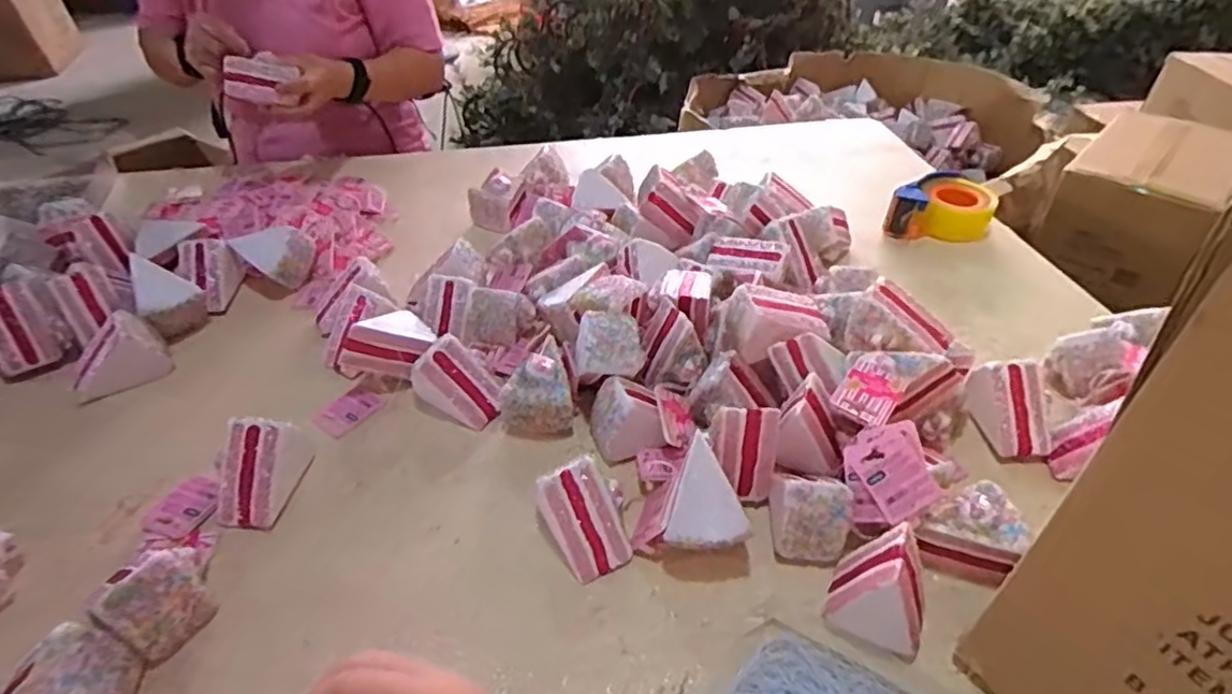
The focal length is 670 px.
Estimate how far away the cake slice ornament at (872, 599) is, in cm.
47.7
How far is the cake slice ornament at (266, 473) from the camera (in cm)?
57.0
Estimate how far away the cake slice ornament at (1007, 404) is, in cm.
63.0
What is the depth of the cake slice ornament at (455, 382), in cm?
65.4
